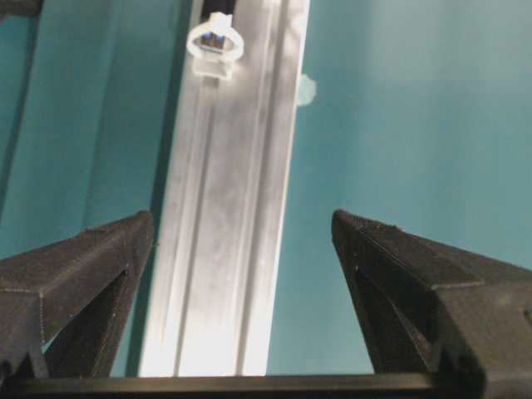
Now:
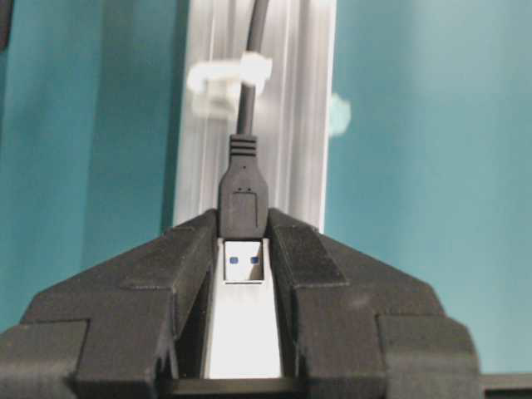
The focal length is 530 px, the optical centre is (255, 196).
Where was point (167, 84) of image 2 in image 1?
[170, 56]
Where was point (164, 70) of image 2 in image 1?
[168, 44]
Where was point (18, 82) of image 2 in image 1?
[47, 45]
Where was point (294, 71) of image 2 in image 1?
[273, 49]
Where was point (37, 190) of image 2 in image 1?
[57, 133]
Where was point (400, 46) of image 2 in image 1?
[358, 40]
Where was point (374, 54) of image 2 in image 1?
[337, 45]
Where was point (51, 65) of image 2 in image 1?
[76, 33]
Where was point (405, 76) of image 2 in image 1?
[361, 65]
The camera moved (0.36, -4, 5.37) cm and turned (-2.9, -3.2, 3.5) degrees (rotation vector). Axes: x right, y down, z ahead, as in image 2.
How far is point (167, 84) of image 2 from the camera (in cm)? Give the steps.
In image 1: (170, 56)
Lens distortion: small
Without the rotation = (170, 56) rotated by (2.9, 3.2, -3.5) degrees = (190, 33)
Parallax in y = 33 - 84 = -51 px
Pixels from centre = 33 - 196 = -163 px
Depth = (focal length * move down - pixels from centre * move ahead) / parallax = (530 * (-4) - (-163) * 5.37) / (-51) = (-2120 - (-875.31)) / (-51) = -1244.69 / (-51) = 24.4 cm
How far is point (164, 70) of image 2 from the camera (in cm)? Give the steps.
In image 1: (168, 44)
Lens distortion: small
Without the rotation = (168, 44) rotated by (2.9, 3.2, -3.5) degrees = (187, 21)
Parallax in y = 21 - 70 = -49 px
Pixels from centre = 21 - 196 = -175 px
Depth = (focal length * move down - pixels from centre * move ahead) / parallax = (530 * (-4) - (-175) * 5.37) / (-49) = (-2120 - (-939.75)) / (-49) = -1180.25 / (-49) = 24.1 cm
